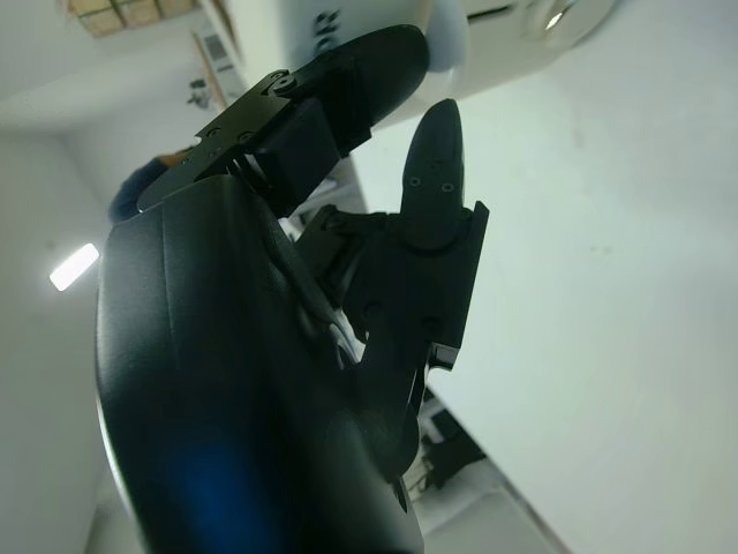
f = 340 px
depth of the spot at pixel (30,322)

95.0 inches

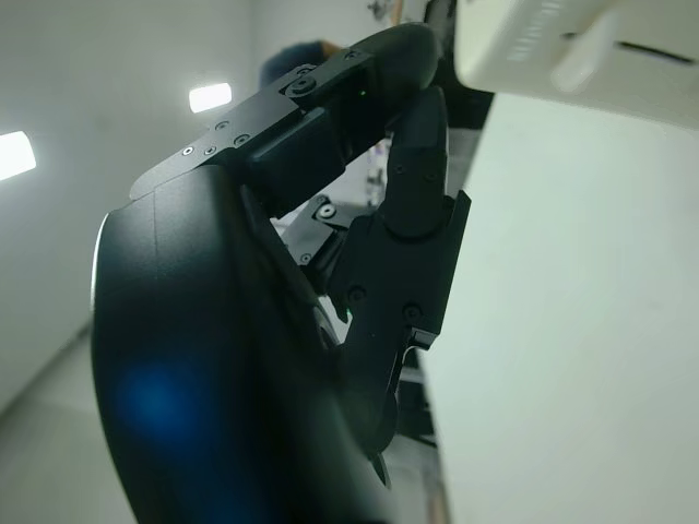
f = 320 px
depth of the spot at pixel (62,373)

93.2 inches

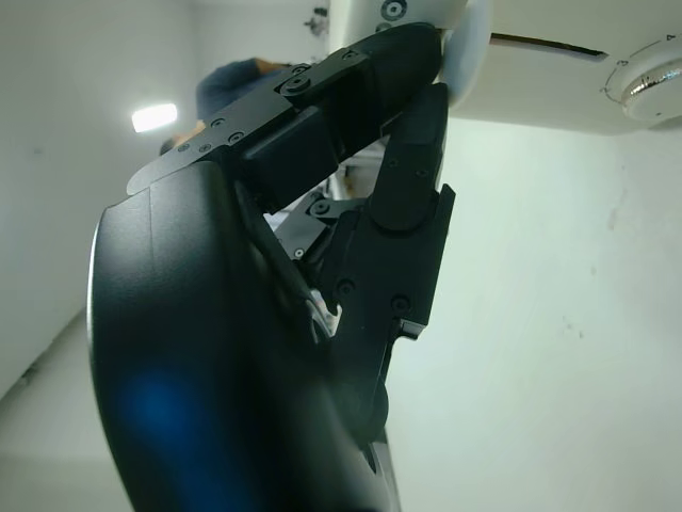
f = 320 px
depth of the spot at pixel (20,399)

86.1 inches

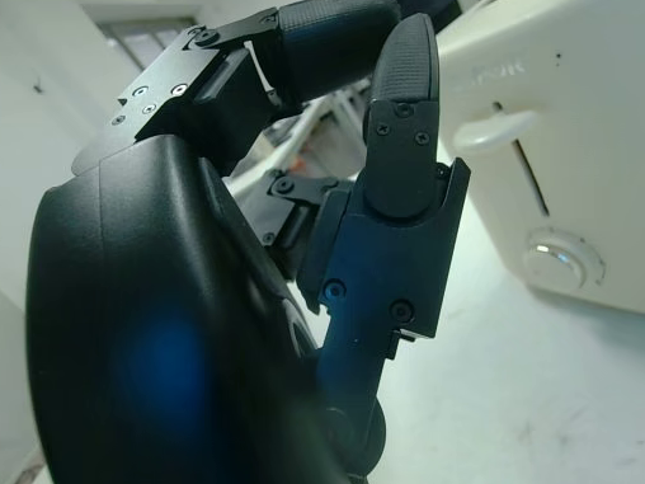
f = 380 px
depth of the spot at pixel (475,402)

8.9 inches

